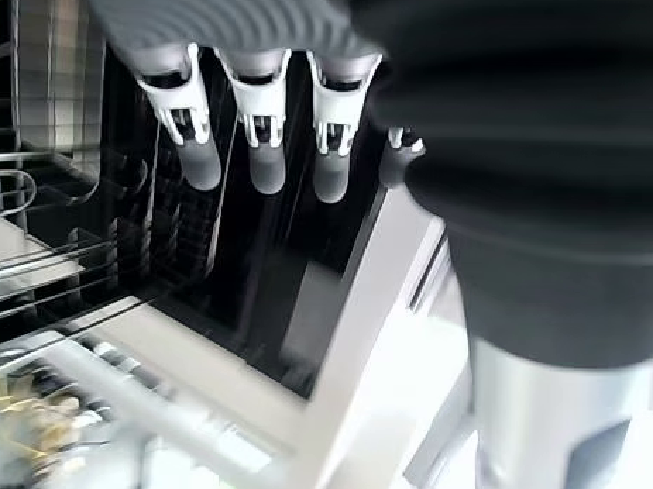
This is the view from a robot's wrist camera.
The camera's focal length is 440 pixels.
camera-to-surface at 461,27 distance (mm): 67
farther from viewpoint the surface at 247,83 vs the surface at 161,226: surface at 161,226
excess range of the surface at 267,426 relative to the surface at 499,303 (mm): 390
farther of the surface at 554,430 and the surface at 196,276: surface at 196,276
